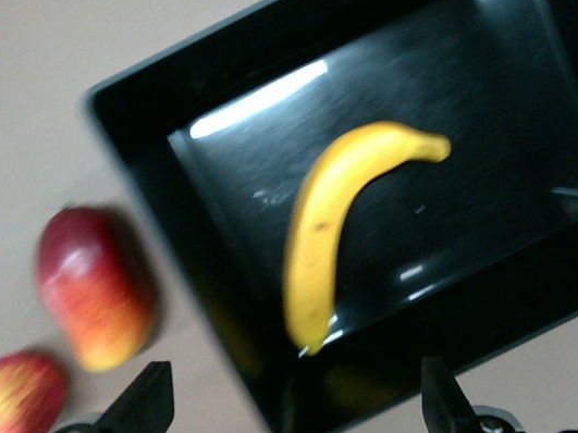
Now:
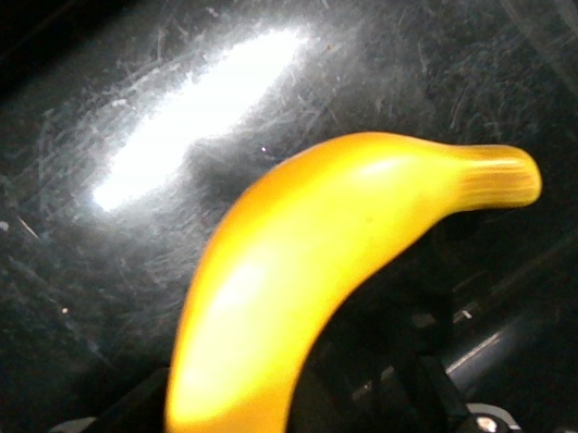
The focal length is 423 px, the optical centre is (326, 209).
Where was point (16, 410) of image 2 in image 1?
[228, 214]
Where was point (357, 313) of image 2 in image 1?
[374, 200]
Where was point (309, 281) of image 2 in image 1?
[365, 171]
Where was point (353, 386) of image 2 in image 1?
[366, 232]
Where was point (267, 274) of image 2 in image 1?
[351, 165]
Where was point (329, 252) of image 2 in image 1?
[373, 162]
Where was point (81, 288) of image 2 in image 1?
[265, 168]
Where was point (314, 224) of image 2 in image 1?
[370, 152]
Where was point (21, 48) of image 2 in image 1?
[266, 70]
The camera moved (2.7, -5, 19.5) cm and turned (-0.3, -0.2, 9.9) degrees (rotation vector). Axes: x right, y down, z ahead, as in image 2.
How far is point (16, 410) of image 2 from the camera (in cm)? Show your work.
Match in image 1: (228, 214)
Lens distortion: small
With the camera's turn undone = (228, 214) rotated by (0.3, 0.2, -9.9) degrees = (232, 228)
Parallax in x = 232 − 16 = 216 px
Pixels from centre = 232 − 326 = -94 px
Depth = (focal length × move right − pixels from centre × move ahead) ÷ parallax = (423 × 2.7 − (-94) × 19.5) ÷ 216 = (1142.1 − (-1833)) ÷ 216 = 2975.1 ÷ 216 = 13.8 cm
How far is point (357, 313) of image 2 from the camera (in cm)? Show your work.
Match in image 1: (374, 200)
Lens distortion: small
With the camera's turn undone = (374, 200) rotated by (0.3, 0.2, -9.9) degrees = (373, 190)
Parallax in y = 190 − 313 = -123 px
Pixels from centre = 190 − 209 = -19 px
Depth = (focal length × move down − pixels from centre × move ahead) ÷ parallax = (423 × (-5) − (-19) × 19.5) ÷ (-123) = (-2115 − (-370.5)) ÷ (-123) = -1744.5 ÷ (-123) = 14.2 cm
